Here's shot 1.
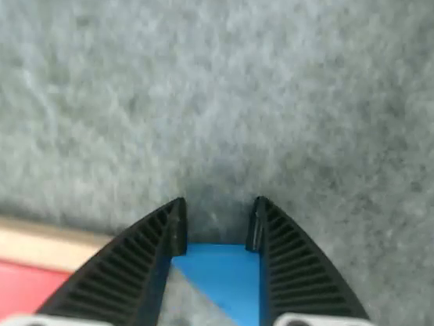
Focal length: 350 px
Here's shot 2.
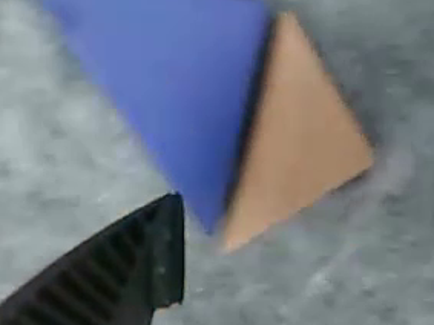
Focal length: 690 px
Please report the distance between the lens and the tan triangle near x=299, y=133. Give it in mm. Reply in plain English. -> It's about 130 millimetres away.
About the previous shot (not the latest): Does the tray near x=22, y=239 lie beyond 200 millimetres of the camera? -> No.
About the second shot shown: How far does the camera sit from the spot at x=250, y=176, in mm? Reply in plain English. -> The camera is 133 millimetres from the spot at x=250, y=176.
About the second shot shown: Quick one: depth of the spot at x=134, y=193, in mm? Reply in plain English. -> About 144 millimetres.
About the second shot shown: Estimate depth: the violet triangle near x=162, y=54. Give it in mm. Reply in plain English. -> 125 millimetres from the camera.
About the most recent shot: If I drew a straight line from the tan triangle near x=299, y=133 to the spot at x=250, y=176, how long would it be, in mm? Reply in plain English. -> It comes to 12 millimetres.
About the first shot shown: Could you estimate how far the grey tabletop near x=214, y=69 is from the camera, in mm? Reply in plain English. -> Roughly 114 millimetres from the viewpoint.
